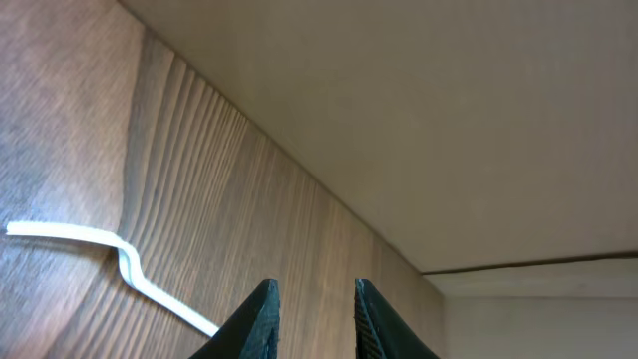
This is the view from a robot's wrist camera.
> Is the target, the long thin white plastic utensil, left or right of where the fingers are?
Left, that's it.
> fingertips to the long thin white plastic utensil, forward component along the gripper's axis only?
0.052 meters forward.
